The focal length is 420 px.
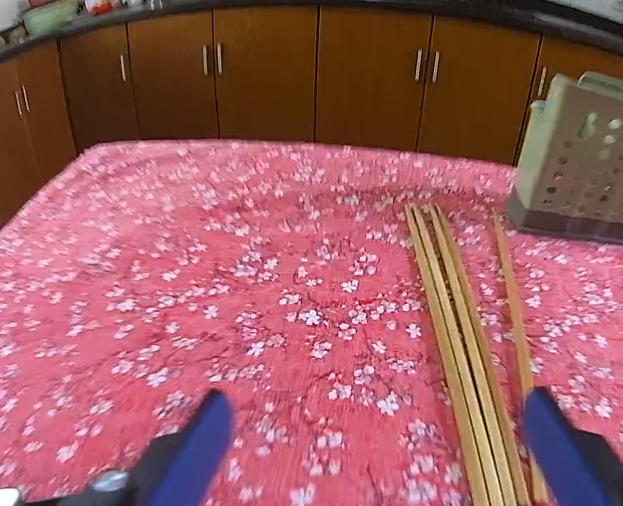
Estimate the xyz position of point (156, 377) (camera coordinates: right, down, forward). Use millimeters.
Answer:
(-91, 69, 224)

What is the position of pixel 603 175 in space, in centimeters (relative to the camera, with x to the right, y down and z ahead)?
(24.2, -7.1, 29.0)

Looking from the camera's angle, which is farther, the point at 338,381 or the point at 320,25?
the point at 320,25

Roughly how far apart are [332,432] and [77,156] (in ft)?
6.66

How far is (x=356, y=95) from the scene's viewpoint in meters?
1.43

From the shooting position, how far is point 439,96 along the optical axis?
1368mm

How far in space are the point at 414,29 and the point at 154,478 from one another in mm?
1460

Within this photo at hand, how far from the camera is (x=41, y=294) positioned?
0.28m

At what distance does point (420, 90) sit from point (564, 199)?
1193 millimetres

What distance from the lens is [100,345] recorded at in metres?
0.24

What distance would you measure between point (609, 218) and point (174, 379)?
1.234ft

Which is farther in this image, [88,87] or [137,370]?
[88,87]

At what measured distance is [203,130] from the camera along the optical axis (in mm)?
1612

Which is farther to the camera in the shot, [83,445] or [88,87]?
[88,87]

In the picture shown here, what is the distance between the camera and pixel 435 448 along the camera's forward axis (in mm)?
186

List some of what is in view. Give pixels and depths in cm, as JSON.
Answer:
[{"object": "table", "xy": [176, 318], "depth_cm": 26.1}, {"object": "perforated beige utensil holder", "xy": [592, 167], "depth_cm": 28.9}]

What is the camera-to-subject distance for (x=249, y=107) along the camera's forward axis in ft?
5.00

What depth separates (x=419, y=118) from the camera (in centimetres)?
143.7
